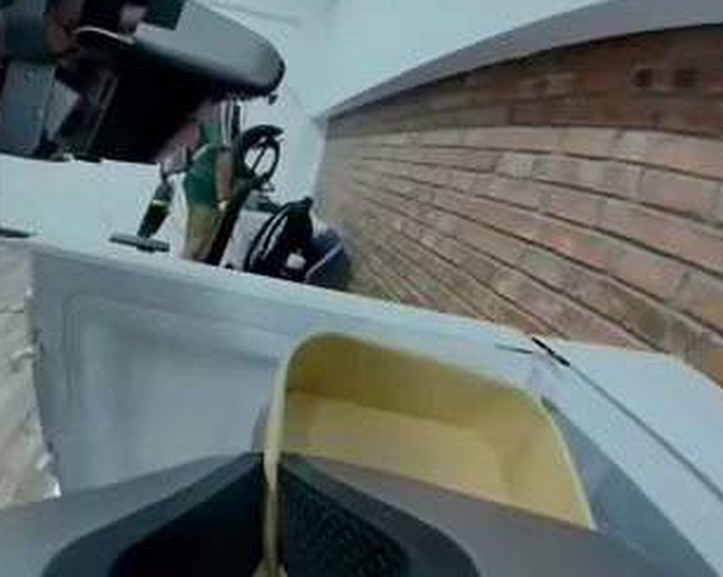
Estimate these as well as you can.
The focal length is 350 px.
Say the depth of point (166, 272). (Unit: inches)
About 6.7 in
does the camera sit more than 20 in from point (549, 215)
Yes
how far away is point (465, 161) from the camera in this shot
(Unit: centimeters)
About 93.8 cm
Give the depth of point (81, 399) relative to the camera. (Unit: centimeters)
About 18.6 cm
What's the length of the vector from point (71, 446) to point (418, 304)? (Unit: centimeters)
About 94.0 cm
